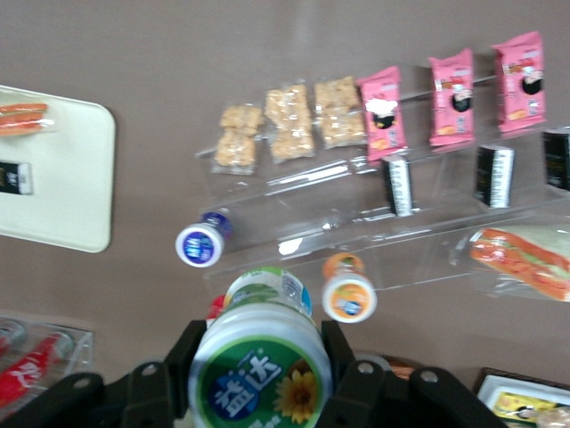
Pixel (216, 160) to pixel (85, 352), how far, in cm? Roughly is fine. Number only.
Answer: 50
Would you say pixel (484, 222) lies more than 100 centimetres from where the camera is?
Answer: no
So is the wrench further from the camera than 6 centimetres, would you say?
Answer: wrench not visible
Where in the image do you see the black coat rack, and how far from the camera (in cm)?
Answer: black coat rack not visible
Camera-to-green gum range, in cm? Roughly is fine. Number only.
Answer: 13
